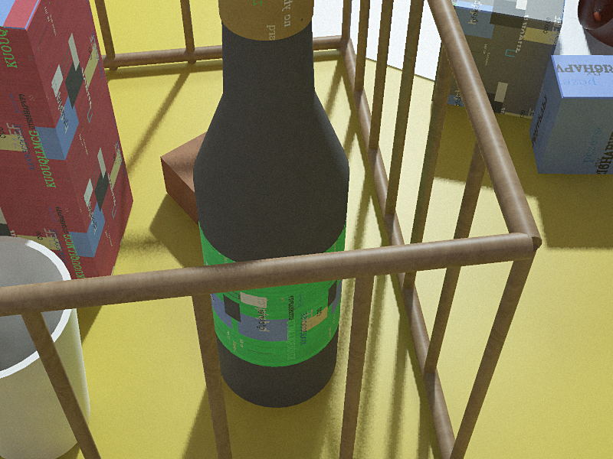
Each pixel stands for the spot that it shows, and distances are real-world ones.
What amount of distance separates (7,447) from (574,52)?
42.6 cm

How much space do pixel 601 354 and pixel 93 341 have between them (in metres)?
0.26

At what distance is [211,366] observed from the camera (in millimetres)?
302

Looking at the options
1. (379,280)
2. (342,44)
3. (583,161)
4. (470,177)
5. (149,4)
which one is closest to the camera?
(470,177)

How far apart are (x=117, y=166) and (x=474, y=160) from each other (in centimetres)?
22.3

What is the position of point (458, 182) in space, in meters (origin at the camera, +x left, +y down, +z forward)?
(-0.089, -0.028, 0.526)

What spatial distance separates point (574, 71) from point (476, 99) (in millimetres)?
207

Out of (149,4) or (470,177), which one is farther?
(149,4)

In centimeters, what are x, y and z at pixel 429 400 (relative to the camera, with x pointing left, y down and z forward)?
(-5.9, 8.2, 42.8)

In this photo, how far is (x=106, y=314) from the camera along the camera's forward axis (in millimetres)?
467

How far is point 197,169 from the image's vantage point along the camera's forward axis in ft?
1.10

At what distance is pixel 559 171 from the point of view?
527mm

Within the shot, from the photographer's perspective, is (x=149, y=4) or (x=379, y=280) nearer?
(x=379, y=280)

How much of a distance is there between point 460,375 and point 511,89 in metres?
0.19

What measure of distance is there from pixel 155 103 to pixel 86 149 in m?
0.15

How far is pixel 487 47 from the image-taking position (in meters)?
0.52

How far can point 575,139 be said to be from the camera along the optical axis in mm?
506

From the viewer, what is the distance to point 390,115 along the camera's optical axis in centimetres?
56.0

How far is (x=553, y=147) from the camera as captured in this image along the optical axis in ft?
1.68

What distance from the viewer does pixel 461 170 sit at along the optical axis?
53.2 cm

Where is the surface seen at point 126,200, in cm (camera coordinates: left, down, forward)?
(10.0, -1.6, 49.6)

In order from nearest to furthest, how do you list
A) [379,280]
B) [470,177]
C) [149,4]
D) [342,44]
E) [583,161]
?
1. [470,177]
2. [379,280]
3. [583,161]
4. [342,44]
5. [149,4]
